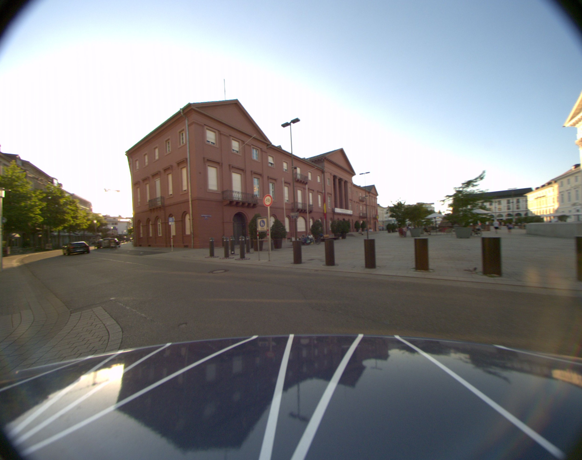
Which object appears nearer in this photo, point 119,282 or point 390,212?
point 119,282

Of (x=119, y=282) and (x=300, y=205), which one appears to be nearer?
(x=119, y=282)

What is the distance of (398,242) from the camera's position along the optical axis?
2069 centimetres

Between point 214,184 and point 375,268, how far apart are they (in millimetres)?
19776

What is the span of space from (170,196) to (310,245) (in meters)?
17.0

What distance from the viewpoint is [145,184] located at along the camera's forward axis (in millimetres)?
23786

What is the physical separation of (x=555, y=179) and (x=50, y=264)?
9542 centimetres

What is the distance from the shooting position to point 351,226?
54.9 m

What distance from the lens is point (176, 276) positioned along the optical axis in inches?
329

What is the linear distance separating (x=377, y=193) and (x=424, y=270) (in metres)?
81.1

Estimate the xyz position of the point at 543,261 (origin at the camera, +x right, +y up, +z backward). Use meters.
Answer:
(9.58, -1.10, -7.79)

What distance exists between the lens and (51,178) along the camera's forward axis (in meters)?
53.1

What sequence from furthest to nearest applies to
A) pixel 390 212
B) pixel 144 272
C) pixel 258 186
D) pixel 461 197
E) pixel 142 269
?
pixel 390 212 → pixel 258 186 → pixel 461 197 → pixel 142 269 → pixel 144 272

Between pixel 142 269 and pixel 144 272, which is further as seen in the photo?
pixel 142 269

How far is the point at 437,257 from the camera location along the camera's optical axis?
968cm

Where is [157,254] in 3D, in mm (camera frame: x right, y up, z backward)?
(-11991, -1946, -18205)

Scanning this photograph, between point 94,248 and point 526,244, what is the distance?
56179 mm

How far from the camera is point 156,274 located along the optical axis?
9.06 metres

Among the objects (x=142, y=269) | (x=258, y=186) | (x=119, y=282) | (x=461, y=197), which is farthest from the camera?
(x=258, y=186)

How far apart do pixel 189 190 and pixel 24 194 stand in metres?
24.3

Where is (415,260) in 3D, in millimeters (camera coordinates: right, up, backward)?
(3614, -831, -5987)

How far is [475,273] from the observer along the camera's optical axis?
617 cm

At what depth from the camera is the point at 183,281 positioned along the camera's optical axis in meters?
7.27
